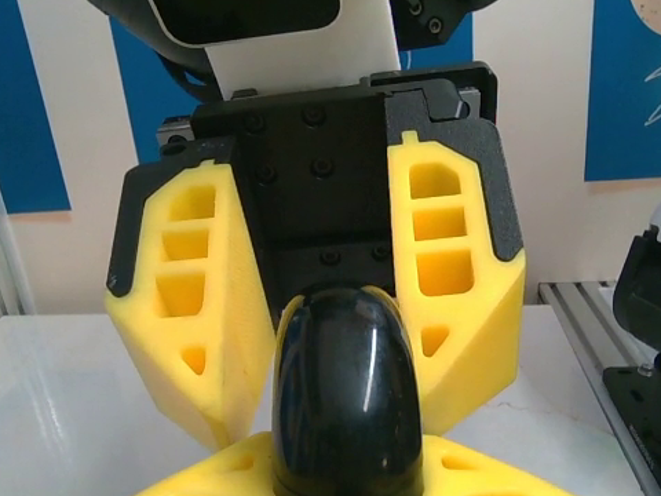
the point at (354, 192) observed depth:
0.157 meters
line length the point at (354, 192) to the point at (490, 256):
0.060 meters
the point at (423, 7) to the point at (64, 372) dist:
0.526 meters
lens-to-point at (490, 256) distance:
0.104 meters
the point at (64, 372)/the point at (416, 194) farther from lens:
The point at (64, 372)
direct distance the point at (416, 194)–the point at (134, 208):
0.064 meters
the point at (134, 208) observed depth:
0.125 meters
